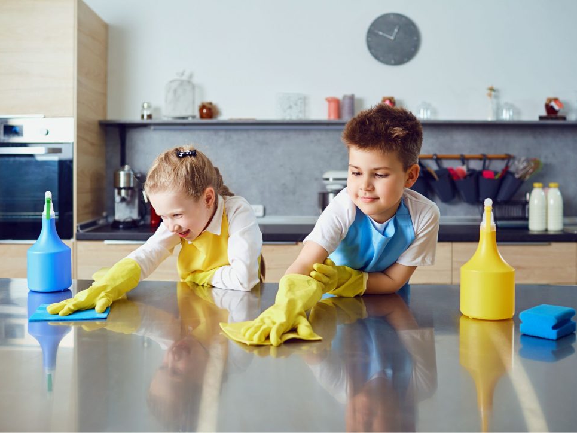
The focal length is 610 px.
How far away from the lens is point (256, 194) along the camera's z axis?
11.0ft

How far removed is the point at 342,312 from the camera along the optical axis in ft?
3.66

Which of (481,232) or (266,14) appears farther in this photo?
(266,14)

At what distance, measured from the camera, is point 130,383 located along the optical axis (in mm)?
743

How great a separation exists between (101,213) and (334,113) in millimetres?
1373

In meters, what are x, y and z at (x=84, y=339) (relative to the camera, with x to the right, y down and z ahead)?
(-0.31, 0.19, 0.94)

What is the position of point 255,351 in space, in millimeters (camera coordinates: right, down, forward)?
(-48, 194, 874)

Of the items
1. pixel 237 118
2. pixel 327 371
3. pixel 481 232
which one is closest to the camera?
pixel 327 371

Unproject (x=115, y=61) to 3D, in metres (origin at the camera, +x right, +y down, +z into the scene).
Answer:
(-0.94, -0.84, 3.31)

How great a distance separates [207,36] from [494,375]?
2861 mm

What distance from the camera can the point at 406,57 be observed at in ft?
10.7

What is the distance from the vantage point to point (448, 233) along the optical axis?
279 cm

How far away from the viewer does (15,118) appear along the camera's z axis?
2.87 metres

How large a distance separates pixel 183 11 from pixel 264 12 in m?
0.44

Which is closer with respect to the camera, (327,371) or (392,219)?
(327,371)

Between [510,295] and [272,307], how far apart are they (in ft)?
1.37

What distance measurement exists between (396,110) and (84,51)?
2.15 metres

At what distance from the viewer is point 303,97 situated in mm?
3266

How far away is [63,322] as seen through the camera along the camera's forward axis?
41.2 inches

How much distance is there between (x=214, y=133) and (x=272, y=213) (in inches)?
21.5

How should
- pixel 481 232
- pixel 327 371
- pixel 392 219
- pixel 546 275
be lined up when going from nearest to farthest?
pixel 327 371, pixel 481 232, pixel 392 219, pixel 546 275

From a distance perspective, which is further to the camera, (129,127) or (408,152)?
(129,127)

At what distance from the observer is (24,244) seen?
2864 millimetres
